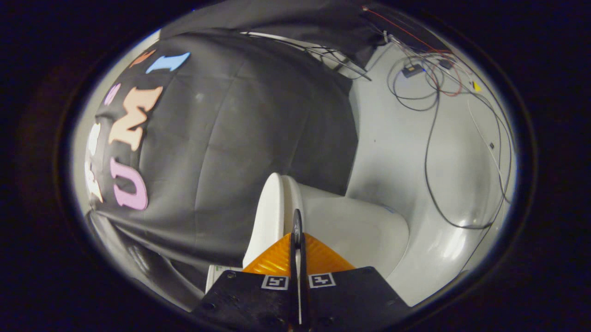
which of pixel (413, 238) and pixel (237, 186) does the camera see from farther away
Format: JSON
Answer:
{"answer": "pixel (237, 186)"}
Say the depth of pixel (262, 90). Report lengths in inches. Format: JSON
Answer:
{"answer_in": 18.3}
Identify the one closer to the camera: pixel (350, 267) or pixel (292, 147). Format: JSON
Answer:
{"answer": "pixel (350, 267)"}
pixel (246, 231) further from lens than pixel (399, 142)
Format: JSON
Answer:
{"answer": true}
